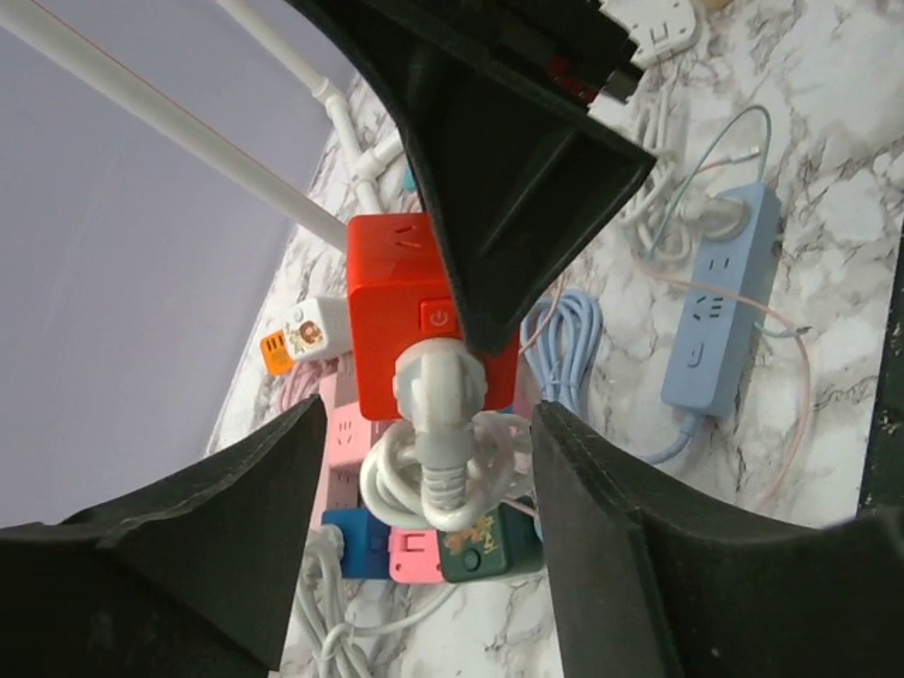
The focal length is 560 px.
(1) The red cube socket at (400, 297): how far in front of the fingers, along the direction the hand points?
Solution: 1.8 inches forward.
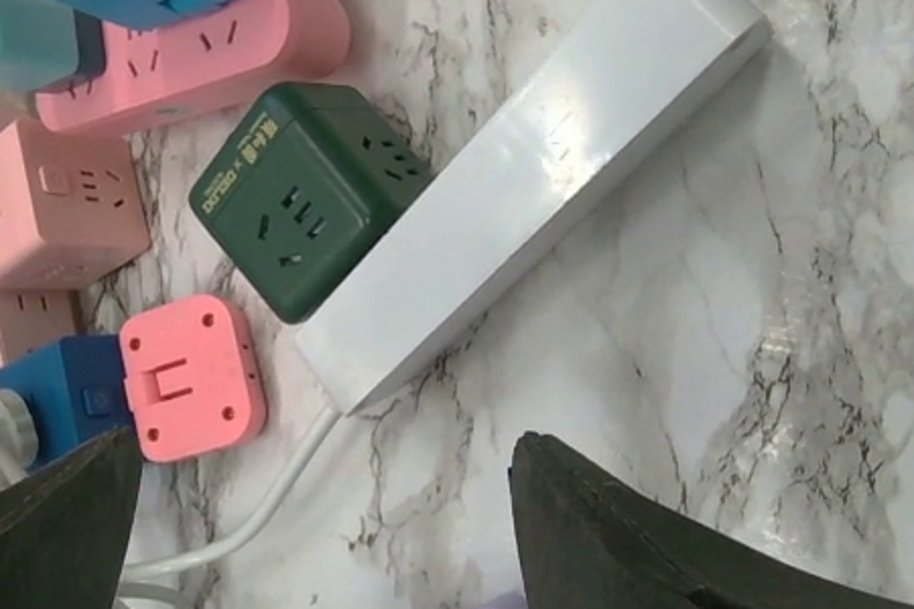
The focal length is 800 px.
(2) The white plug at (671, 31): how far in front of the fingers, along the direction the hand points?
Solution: 3.7 inches forward.
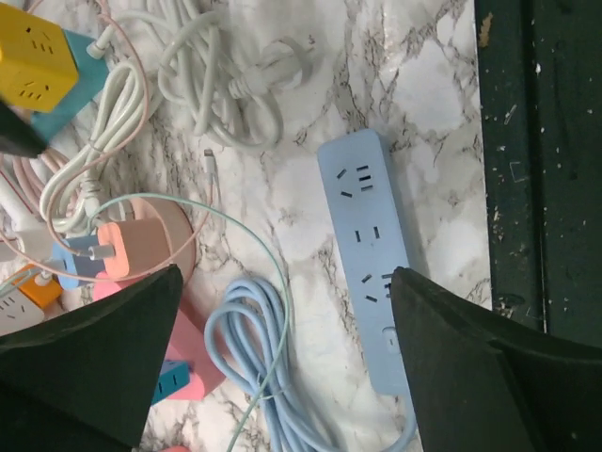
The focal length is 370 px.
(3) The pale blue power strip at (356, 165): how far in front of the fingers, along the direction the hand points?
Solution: 4.0 inches forward.
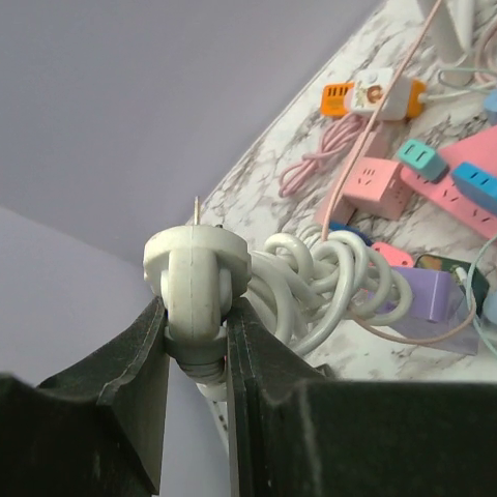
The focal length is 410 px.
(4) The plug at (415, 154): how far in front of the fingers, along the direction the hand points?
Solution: 11.4 inches forward.
